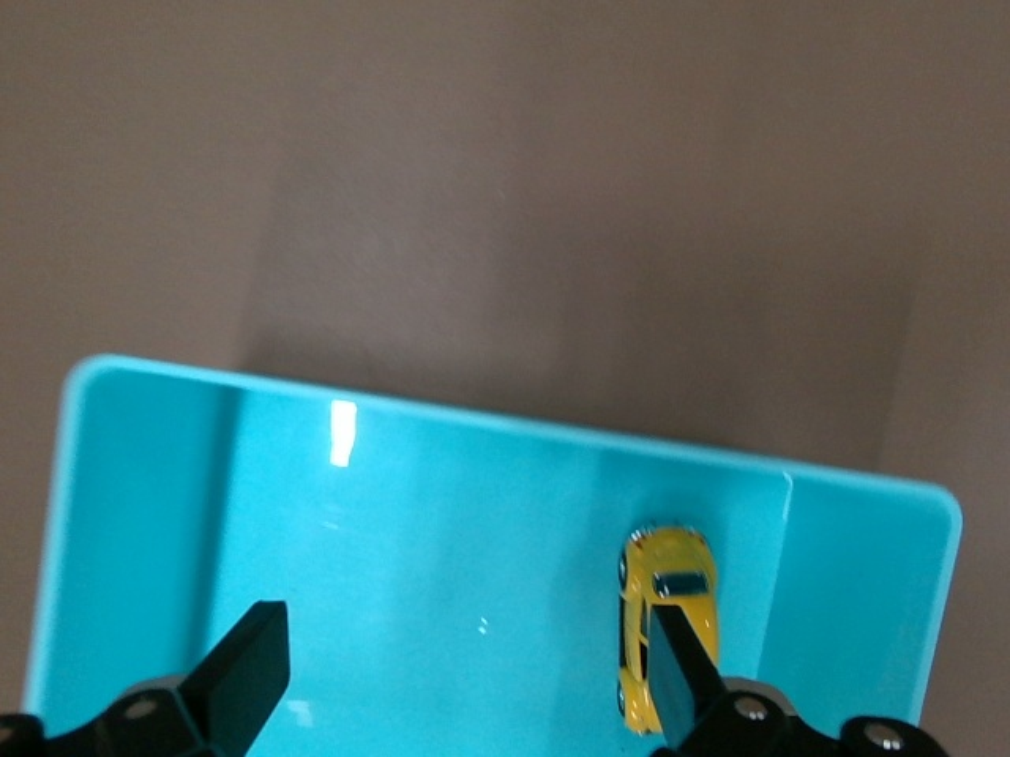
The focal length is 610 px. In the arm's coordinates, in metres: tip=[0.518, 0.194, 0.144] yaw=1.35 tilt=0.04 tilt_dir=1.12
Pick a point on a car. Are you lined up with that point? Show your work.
Car: pixel (665, 566)
Going straight down, the gripper lands at: (479, 481)
Error right in the image: about 0.084 m
Error up in the image: about -0.032 m
Image right, in the arm's axes = (cos(yaw), sin(yaw)) = (cos(1.35), sin(1.35)) = (0.219, 0.976)
Image up, in the arm's axes = (-sin(yaw), cos(yaw)) = (-0.976, 0.219)
Move = error right * image right + error up * image up = 0.084 * (0.219, 0.976) + (-0.032) * (-0.976, 0.219) = (0.050, 0.075) m
New position = tip + move = (0.518, 0.194) + (0.050, 0.075) = (0.568, 0.269) m
Distance to move = sqrt(0.050^2 + 0.075^2) = 0.090 m
Lined up (within 0.02 m)? 0.090 >= 0.02, so no
